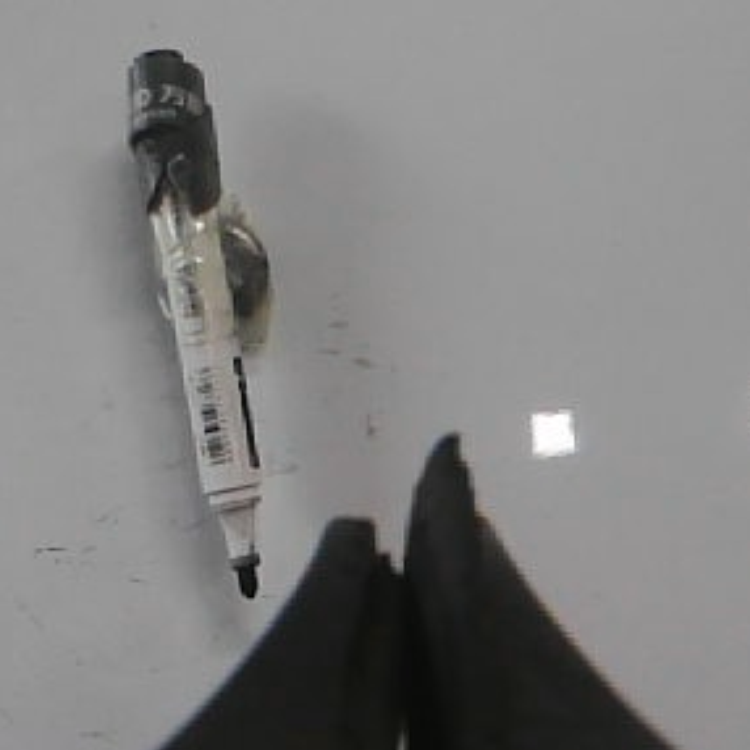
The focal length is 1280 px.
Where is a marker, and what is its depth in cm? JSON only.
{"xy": [177, 150], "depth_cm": 31.8}
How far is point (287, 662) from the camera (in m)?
0.090
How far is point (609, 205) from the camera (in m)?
0.346
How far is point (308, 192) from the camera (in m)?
0.348
